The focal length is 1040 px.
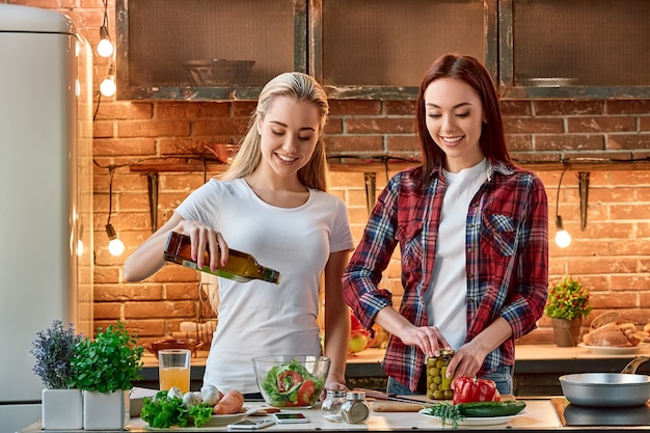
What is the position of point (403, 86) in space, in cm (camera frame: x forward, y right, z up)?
(425, 32, 53)

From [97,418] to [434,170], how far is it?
1.15 m

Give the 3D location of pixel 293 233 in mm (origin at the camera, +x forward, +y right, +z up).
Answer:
(2758, -84, -44)

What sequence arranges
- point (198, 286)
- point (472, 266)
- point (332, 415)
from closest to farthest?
point (332, 415) < point (472, 266) < point (198, 286)

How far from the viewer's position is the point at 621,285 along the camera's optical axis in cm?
451

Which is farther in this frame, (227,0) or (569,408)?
(227,0)

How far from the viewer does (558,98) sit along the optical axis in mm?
4277

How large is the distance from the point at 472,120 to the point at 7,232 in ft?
6.12

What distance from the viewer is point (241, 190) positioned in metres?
2.83

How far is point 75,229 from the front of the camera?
12.6ft

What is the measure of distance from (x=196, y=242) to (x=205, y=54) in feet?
6.61

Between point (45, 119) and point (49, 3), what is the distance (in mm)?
900

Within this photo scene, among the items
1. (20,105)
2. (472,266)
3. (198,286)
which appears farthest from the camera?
(198,286)

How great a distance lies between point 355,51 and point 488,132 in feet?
5.12

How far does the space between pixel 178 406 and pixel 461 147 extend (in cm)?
104

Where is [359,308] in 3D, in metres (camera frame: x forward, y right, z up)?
(2.69, 0.09, -0.24)

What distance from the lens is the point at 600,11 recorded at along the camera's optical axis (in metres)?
4.31

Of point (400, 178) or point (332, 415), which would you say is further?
point (400, 178)

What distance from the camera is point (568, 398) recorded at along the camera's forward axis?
2.29 metres

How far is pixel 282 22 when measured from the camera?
4234mm

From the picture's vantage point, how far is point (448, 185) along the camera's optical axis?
2.78m

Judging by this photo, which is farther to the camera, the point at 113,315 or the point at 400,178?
the point at 113,315

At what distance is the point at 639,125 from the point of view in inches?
177
